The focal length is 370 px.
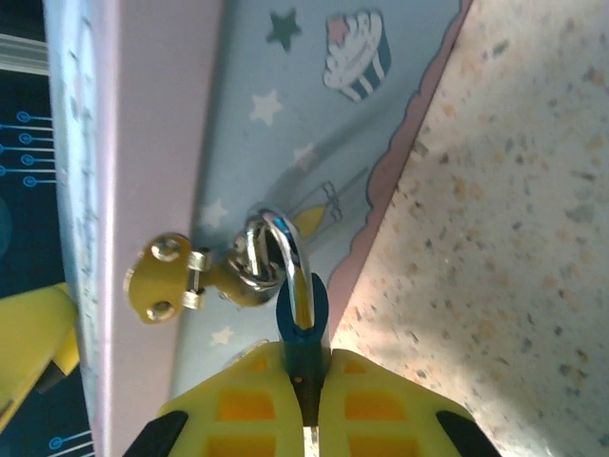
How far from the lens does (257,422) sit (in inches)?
2.39

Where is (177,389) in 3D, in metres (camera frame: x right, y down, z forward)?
(-0.036, 0.044, 0.104)

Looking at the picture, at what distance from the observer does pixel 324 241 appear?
0.334ft

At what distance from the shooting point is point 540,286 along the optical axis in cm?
7.7

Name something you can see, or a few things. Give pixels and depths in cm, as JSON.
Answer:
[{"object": "padlock", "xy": [302, 319], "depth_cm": 7.6}]

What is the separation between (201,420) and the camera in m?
0.06

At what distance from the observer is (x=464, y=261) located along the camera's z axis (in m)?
0.09

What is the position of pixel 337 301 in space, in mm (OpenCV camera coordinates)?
(10, 23, 123)

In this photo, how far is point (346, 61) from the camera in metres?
0.07

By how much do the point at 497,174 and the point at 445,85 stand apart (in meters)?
0.03

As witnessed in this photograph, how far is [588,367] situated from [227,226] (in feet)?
0.25

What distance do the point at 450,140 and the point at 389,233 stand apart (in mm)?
31

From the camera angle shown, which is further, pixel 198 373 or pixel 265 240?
pixel 198 373

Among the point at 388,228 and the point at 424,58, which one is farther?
the point at 388,228

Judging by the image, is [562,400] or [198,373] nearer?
[562,400]

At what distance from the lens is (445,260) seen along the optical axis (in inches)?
3.75

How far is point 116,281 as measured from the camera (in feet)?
0.24

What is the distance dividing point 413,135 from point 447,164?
1.2 centimetres
